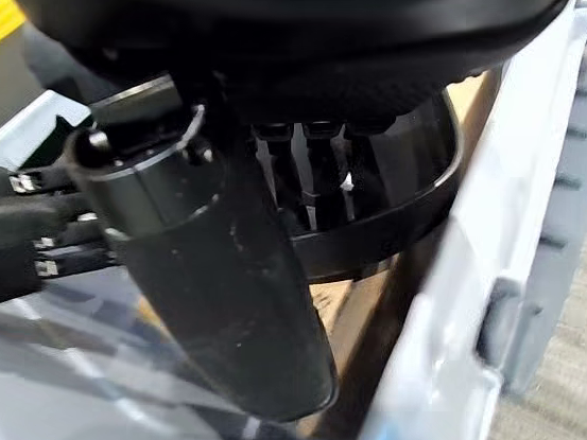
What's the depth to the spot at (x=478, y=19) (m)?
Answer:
It's about 0.047 m away.
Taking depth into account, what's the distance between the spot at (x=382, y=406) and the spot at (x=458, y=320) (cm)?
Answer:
Around 3.8 cm.
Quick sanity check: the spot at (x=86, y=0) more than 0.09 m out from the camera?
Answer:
no
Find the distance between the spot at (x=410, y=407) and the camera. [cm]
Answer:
8.7 cm.
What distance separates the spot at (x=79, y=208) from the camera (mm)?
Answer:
It's roughly 135 mm from the lens.
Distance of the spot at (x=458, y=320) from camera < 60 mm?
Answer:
no
